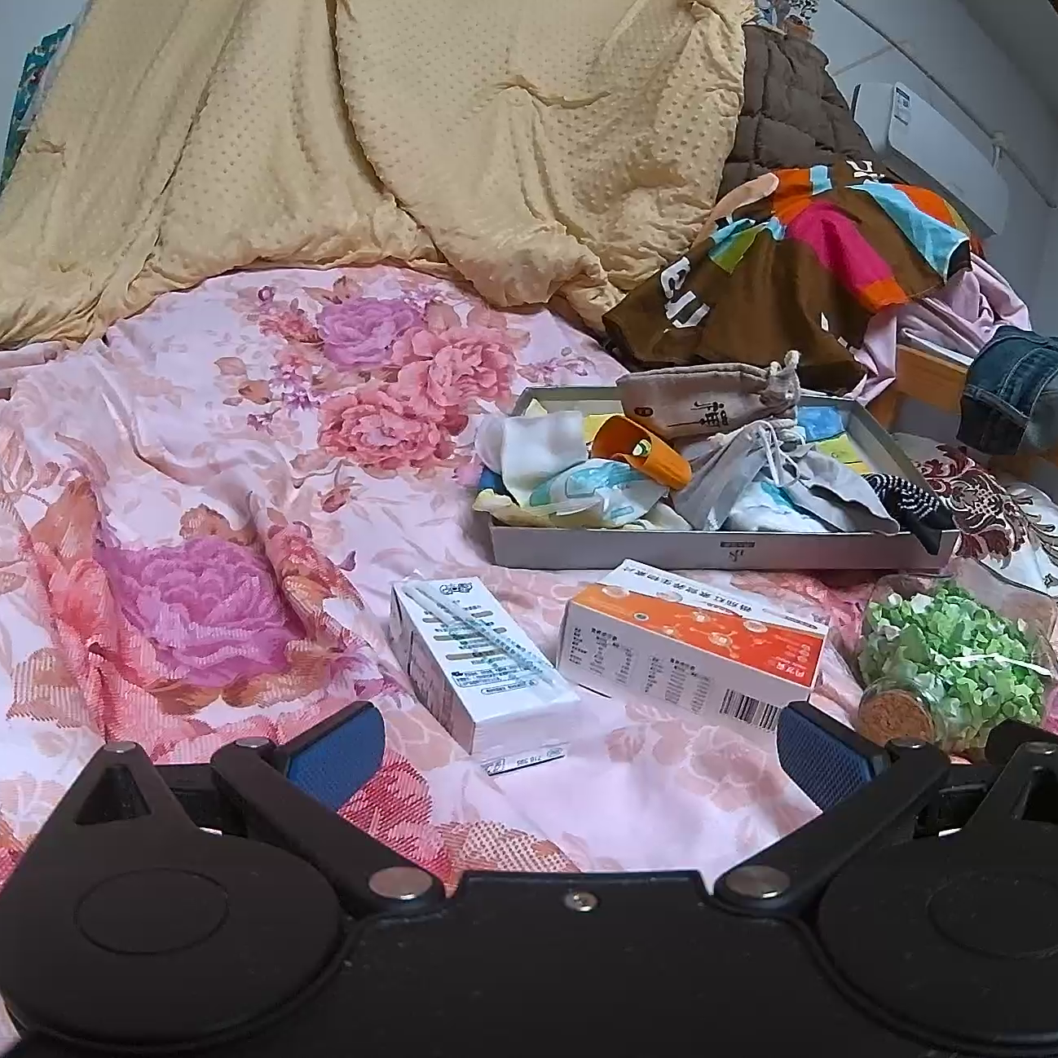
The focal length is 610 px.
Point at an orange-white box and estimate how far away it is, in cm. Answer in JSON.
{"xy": [693, 651], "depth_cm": 28.0}
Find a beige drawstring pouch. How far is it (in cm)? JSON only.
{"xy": [705, 398], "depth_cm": 46.2}
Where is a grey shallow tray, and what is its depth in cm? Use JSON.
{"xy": [725, 551], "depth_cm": 41.1}
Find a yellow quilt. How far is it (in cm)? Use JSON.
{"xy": [379, 146], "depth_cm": 69.8}
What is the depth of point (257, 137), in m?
0.605
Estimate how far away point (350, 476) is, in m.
0.464
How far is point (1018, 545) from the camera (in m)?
0.399
